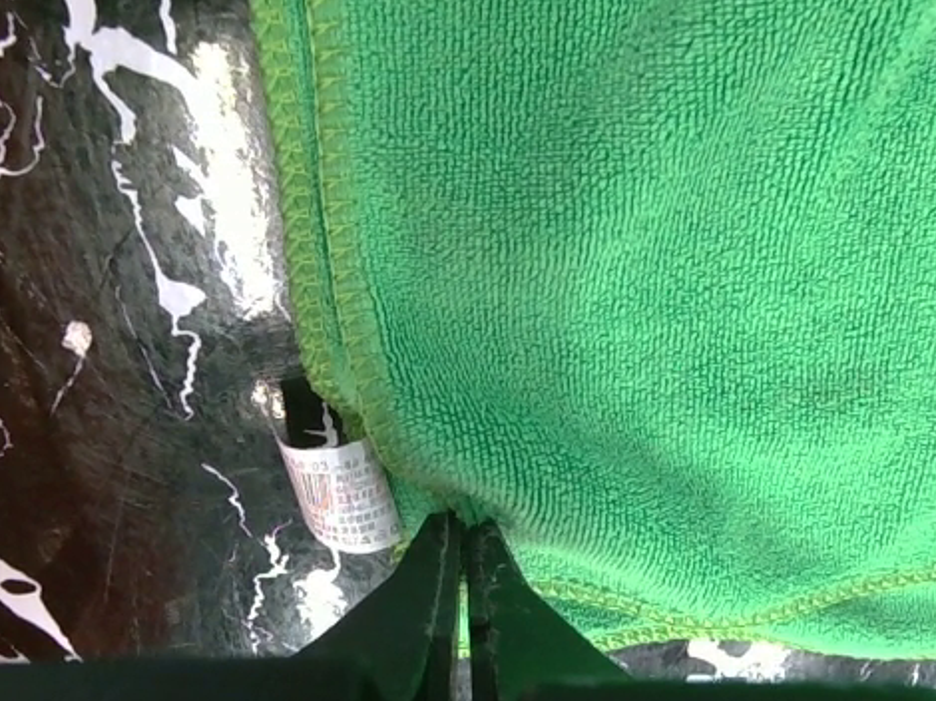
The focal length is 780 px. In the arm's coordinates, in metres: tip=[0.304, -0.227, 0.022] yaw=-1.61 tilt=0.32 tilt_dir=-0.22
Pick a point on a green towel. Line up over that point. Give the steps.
Green towel: at (702, 263)
Going straight down, the gripper lands at: (464, 513)
Offset right in the image ≈ 0.040 m
Offset up in the image ≈ 0.053 m
Image right, in the arm's axes = (cos(yaw), sin(yaw)) = (cos(-1.61), sin(-1.61)) = (-0.039, -0.999)
Image up, in the arm's axes = (-sin(yaw), cos(yaw)) = (0.999, -0.039)
Move = offset right × image right + offset up × image up = 0.040 × (-0.039, -0.999) + 0.053 × (0.999, -0.039) = (0.051, -0.042) m
New position = tip + move = (0.304, -0.227) + (0.051, -0.042) = (0.355, -0.269) m
Distance to move = √(0.051² + (-0.042)²) = 0.066 m
Already lined up (within 0.02 m)? 0.066 ≥ 0.02, so no
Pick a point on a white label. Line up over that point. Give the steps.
White label: at (339, 482)
Going straight down, the gripper lands at: (464, 513)
Offset right in the image ≈ -0.023 m
Offset up in the image ≈ 0.011 m
Image right, in the arm's axes = (cos(yaw), sin(yaw)) = (cos(-1.61), sin(-1.61)) = (-0.039, -0.999)
Image up, in the arm's axes = (-sin(yaw), cos(yaw)) = (0.999, -0.039)
Move = offset right × image right + offset up × image up = -0.023 × (-0.039, -0.999) + 0.011 × (0.999, -0.039) = (0.012, 0.023) m
New position = tip + move = (0.304, -0.227) + (0.012, 0.023) = (0.316, -0.204) m
Distance to move = √(0.012² + 0.023²) = 0.026 m
Already lined up (within 0.02 m)? 0.026 ≥ 0.02, so no
